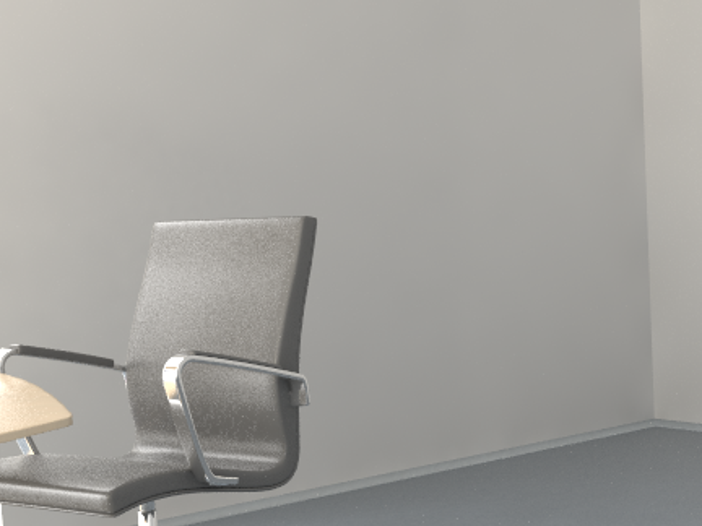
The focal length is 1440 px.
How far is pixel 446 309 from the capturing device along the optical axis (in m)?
5.73

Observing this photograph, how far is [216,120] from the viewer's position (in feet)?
16.7

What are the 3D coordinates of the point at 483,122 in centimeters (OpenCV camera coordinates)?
(54, -57, 585)

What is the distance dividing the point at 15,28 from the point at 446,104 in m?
1.78

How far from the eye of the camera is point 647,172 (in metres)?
6.45

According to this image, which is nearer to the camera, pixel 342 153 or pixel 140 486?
pixel 140 486

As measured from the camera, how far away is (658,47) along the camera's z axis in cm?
635

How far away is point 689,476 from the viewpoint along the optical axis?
208 inches

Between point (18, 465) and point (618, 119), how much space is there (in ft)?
12.7

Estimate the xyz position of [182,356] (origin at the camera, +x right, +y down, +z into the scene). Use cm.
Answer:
(-33, 19, 293)

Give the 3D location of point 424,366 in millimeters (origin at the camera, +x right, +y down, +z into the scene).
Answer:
(292, 406, 5669)

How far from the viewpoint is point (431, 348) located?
569cm

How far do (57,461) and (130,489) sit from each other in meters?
0.32

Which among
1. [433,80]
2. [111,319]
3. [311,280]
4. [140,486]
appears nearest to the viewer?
[140,486]

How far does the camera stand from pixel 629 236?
6394 mm

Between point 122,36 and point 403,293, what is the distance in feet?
4.85

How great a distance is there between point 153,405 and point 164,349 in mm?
138

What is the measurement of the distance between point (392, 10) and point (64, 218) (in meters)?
1.58

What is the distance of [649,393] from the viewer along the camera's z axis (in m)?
6.48

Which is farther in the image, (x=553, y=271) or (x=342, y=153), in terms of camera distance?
(x=553, y=271)

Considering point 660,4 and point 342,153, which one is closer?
point 342,153

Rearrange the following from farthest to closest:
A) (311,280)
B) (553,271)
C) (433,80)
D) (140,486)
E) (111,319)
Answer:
(553,271)
(433,80)
(311,280)
(111,319)
(140,486)

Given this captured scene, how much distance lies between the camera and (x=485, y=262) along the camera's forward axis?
5.86 meters
